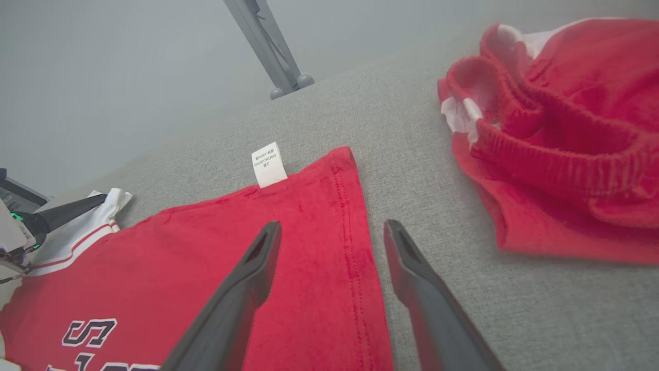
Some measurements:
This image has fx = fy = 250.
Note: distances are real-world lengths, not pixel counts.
From point 365,342 to point 205,89 it is 66 cm.
From the lens, point 145,111 is about 64 cm away.
The straight-line distance between point 482,79 and point 144,304 is 29 cm.
Seen from the camera, point 365,342 lies at a depth of 13 cm.
